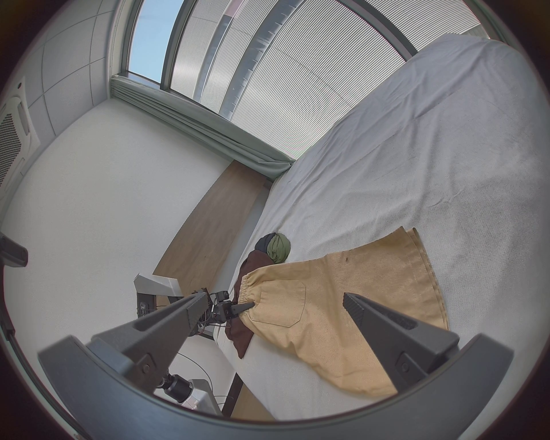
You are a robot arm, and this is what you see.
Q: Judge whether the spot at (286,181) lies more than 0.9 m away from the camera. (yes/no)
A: yes
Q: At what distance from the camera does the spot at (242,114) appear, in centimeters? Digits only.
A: 112.2
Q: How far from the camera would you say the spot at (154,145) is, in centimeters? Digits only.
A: 106.9
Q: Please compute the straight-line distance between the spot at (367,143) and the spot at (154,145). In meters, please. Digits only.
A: 1.656
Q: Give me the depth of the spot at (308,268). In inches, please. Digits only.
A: 13.9
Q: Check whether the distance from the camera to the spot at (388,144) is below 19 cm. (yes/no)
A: no
